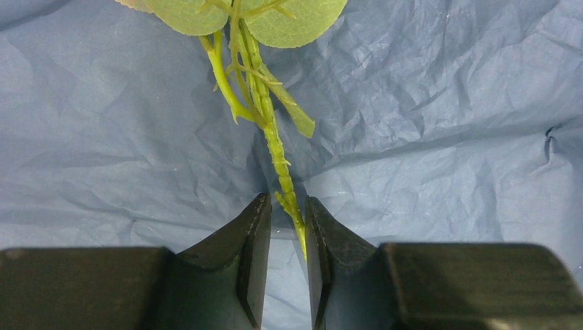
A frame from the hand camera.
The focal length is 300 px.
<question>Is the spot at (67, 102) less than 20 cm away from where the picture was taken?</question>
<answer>Yes</answer>
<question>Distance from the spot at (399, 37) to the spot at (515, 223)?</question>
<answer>13.7 cm</answer>
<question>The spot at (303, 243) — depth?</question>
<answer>15.5 cm</answer>
